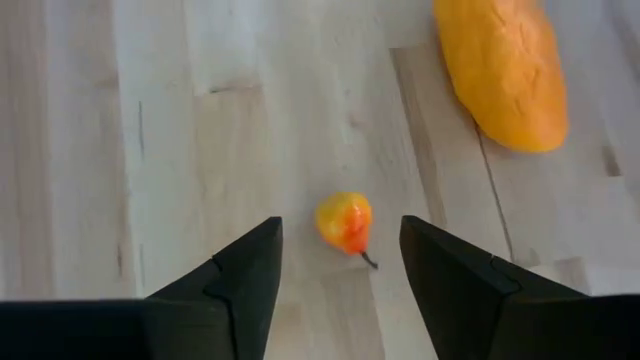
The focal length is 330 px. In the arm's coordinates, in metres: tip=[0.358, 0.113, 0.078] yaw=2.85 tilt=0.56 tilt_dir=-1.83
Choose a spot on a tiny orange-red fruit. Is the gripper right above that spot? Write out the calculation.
Tiny orange-red fruit: at (344, 222)
Where the gripper would land: (341, 238)
Error right in the image ~ 0.002 m
Error up in the image ~ 0.008 m
Image right, in the arm's axes = (cos(yaw), sin(yaw)) = (cos(2.85), sin(2.85)) = (-0.958, 0.287)
Image up, in the arm's axes = (-sin(yaw), cos(yaw)) = (-0.287, -0.958)
Move = error right * image right + error up * image up = 0.002 * (-0.958, 0.287) + 0.008 * (-0.287, -0.958) = (-0.004, -0.007) m
New position = tip + move = (0.358, 0.113) + (-0.004, -0.007) = (0.354, 0.106) m
Distance to move = sqrt((-0.004)**2 + (-0.007)**2) = 0.008 m
Lined up (within 0.02 m)? 0.008 < 0.02, so yes
